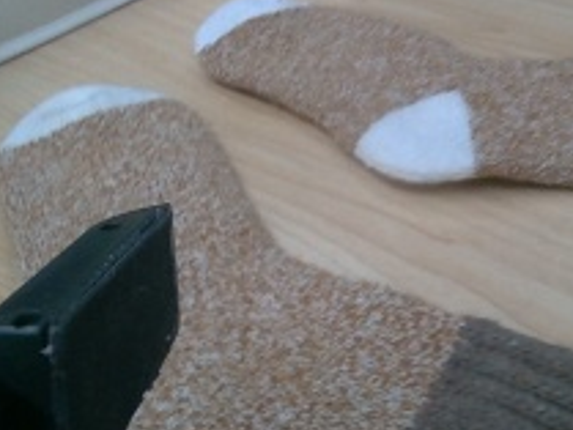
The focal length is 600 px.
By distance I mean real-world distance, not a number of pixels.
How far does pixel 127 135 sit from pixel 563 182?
0.19 m

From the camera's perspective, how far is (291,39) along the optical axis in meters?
0.33

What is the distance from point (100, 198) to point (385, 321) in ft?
0.44

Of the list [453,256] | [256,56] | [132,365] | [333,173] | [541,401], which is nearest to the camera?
[132,365]

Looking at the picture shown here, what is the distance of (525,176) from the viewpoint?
222 millimetres

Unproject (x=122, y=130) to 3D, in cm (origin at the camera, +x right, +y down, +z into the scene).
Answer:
(-7.3, -3.8, 27.8)

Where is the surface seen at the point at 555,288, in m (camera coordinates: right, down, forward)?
(0.090, 0.025, 0.191)

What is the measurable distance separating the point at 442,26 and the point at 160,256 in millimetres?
295

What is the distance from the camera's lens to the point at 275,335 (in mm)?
184

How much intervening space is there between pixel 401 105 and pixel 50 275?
20.9cm

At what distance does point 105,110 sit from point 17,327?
0.767 ft

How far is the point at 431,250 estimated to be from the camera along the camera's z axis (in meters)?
0.21

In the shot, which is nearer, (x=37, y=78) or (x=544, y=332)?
(x=544, y=332)

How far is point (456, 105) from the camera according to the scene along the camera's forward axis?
0.841 ft

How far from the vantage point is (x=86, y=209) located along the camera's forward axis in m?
0.25

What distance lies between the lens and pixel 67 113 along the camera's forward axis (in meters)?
0.29

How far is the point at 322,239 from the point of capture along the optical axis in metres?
0.23

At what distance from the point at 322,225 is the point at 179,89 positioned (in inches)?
5.56

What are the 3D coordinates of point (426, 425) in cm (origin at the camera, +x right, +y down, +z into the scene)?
(3.7, 5.5, 15.2)

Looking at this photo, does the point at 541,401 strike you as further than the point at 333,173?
No

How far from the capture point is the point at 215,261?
0.21 meters

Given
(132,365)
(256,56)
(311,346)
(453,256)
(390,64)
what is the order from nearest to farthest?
(132,365) → (311,346) → (453,256) → (390,64) → (256,56)

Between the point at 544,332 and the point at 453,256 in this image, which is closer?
the point at 544,332
